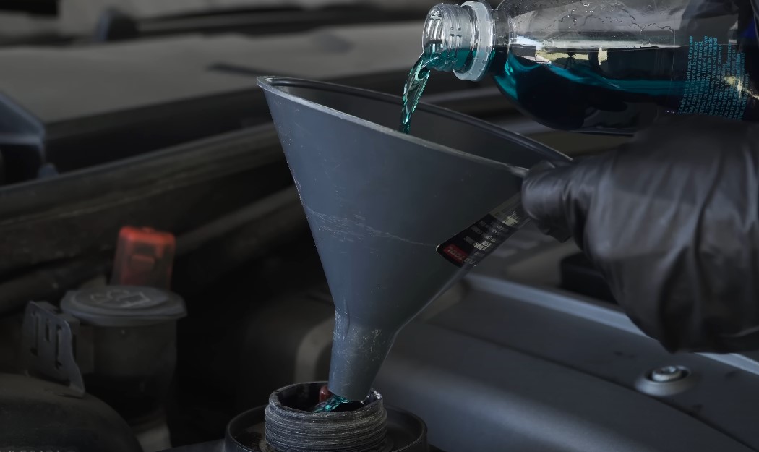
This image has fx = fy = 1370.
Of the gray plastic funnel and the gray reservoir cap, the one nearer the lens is the gray plastic funnel.
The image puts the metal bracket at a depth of 0.803m.
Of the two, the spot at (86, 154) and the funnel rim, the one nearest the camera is the funnel rim.
